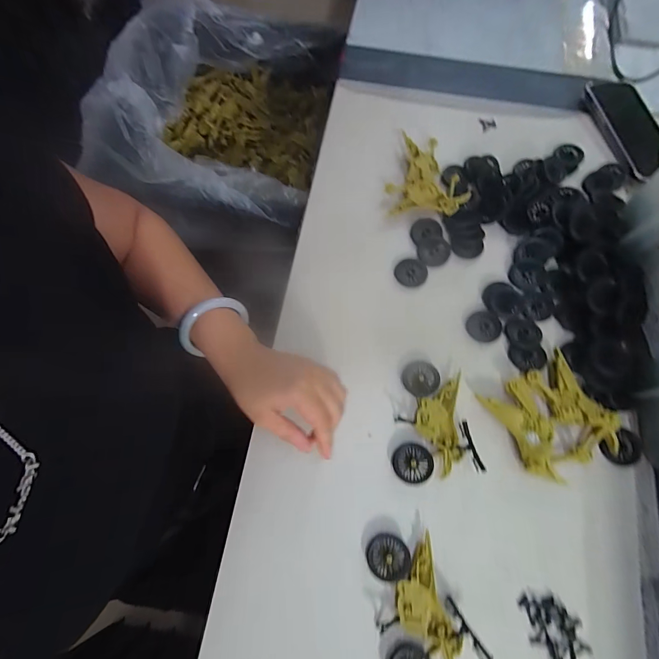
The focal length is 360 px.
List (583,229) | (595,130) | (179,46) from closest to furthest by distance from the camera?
(583,229), (595,130), (179,46)

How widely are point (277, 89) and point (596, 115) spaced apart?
647 millimetres

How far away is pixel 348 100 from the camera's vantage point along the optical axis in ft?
1.674

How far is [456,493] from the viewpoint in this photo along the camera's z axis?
33.5 cm

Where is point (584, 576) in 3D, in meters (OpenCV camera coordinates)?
(0.227, 0.220, 0.316)

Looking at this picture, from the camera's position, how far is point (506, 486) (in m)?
0.336

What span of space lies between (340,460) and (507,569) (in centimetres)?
17.5

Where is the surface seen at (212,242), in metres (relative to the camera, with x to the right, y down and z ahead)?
(-0.218, -0.162, 0.662)

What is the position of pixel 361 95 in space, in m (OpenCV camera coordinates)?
(0.046, -0.336, 0.512)

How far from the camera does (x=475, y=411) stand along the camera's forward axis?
356 mm

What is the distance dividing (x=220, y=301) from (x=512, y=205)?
35.1cm

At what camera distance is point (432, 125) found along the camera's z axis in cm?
48.6

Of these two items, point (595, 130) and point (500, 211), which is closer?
point (500, 211)

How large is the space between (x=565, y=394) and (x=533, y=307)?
101 mm

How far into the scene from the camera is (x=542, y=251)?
410mm

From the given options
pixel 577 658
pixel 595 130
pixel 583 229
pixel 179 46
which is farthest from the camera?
pixel 179 46

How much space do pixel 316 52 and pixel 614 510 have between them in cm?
86.9

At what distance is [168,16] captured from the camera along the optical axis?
0.651 metres

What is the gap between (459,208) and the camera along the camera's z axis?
1.413 ft

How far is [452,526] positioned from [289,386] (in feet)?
0.672

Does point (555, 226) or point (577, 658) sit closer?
point (577, 658)

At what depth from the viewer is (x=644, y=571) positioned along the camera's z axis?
32.0 centimetres

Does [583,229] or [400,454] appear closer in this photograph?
[400,454]
